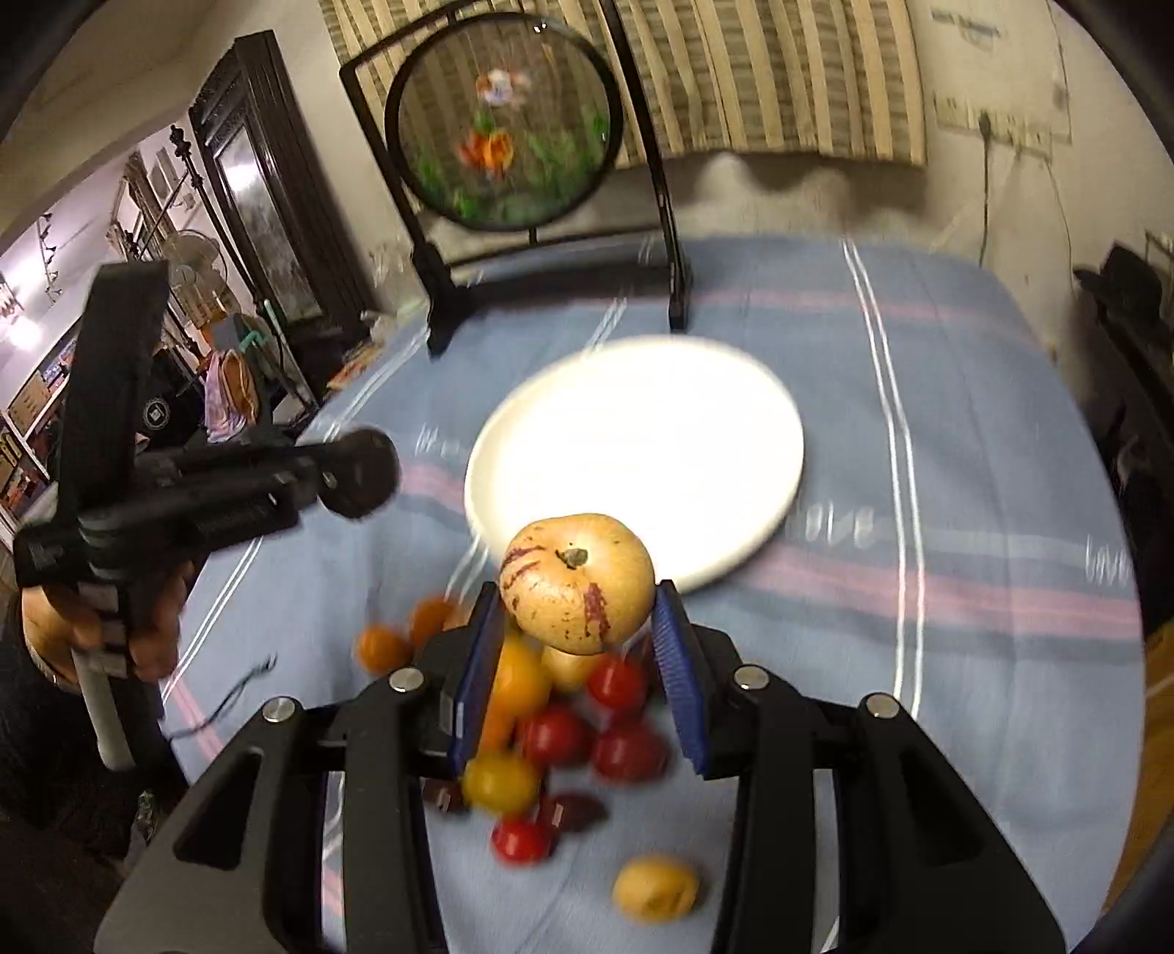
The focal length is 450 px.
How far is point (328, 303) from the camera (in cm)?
138.9
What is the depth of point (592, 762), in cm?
21.1
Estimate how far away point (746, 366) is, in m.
0.344
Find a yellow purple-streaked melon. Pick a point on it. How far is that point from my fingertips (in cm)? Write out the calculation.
Where the fingertips would meet: at (584, 603), depth ~ 12.9 cm
Yellow purple-streaked melon: at (576, 581), depth ~ 10.4 cm
Ahead = object depth - fingertip depth = 10.4 - 12.9 = -2.5 cm
Right of the fingertips ~ -0.2 cm
Down from the fingertips ~ -1.3 cm
Straight-line distance = sqrt(ahead**2 + right**2 + down**2) = sqrt((-2.5)**2 + (-0.2)**2 + (-1.3)**2) = 2.8 cm
